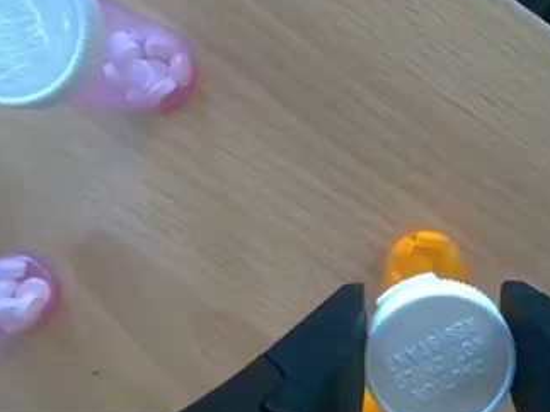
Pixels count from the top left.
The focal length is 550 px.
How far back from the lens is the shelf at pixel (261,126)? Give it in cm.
Close to 16 cm.

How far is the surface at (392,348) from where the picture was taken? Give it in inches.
I'd say 4 in.

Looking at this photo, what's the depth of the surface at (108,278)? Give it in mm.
It's roughly 169 mm from the lens.

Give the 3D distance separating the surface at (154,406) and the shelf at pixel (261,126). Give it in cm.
~9 cm

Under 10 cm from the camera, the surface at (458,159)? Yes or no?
no

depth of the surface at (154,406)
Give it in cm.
About 17 cm.

